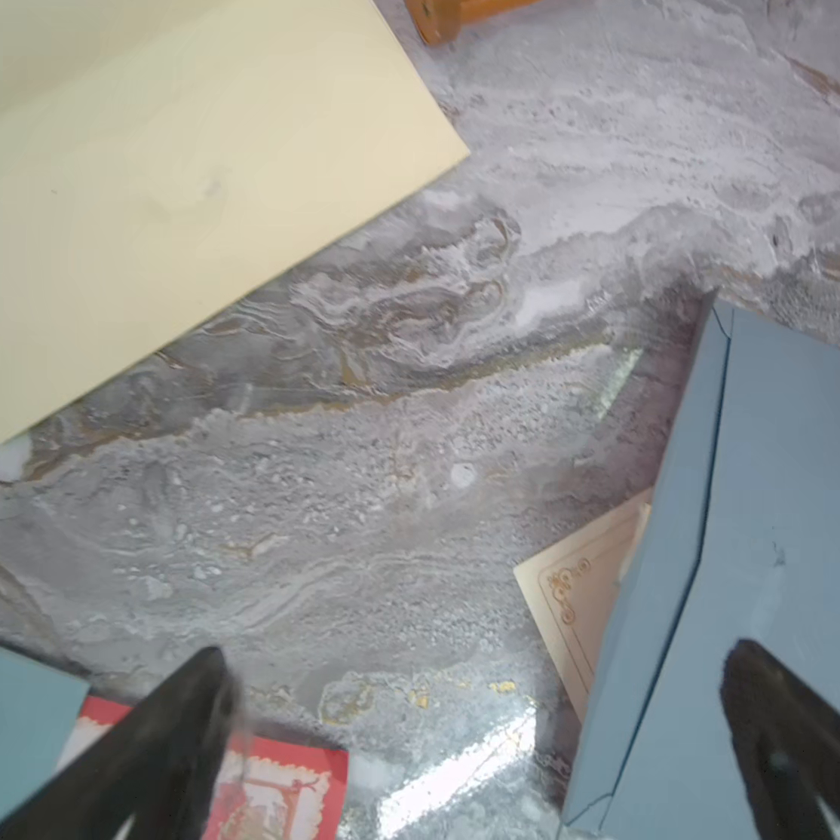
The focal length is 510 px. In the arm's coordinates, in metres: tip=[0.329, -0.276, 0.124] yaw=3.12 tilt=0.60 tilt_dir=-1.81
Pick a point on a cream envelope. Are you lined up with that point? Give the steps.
Cream envelope: pixel (137, 155)
Going straight down, the gripper lands at: (437, 543)
Gap right in the image ~ -0.127 m
Gap up in the image ~ 0.152 m
Image right, in the arm's axes = (cos(yaw), sin(yaw)) = (cos(3.12), sin(3.12)) = (-1.000, 0.022)
Image up, in the arm's axes = (-sin(yaw), cos(yaw)) = (-0.022, -1.000)
Move = gap right * image right + gap up * image up = -0.127 * (-1.000, 0.022) + 0.152 * (-0.022, -1.000) = (0.124, -0.155) m
Target = tip + move = (0.329, -0.276) + (0.124, -0.155) = (0.453, -0.431) m
Distance to move = sqrt(0.124**2 + (-0.155)**2) = 0.198 m
Lined up (within 0.02 m)? 0.198 >= 0.02, so no
